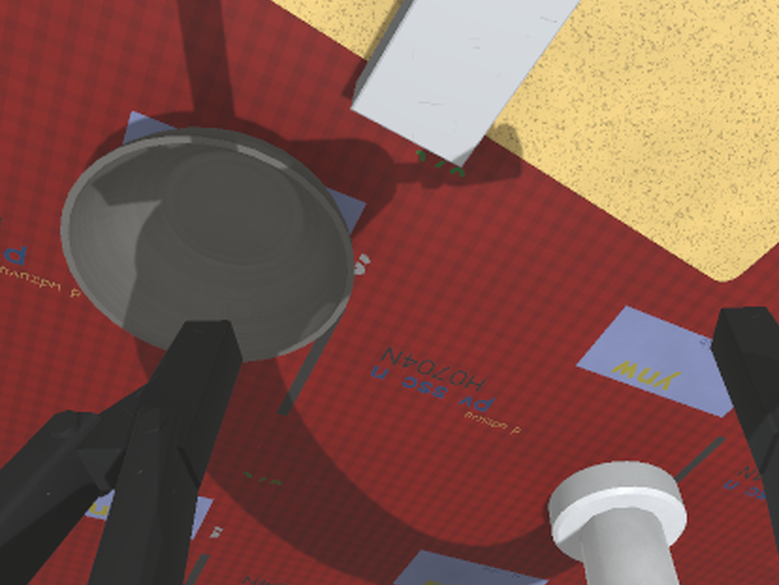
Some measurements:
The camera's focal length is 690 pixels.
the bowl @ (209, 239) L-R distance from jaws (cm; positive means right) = -12.4
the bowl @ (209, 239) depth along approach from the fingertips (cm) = 16.3
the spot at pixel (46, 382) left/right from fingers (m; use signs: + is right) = -0.237
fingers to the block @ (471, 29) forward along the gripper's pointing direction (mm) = 146
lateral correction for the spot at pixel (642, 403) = right
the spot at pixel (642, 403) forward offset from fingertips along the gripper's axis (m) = 0.169
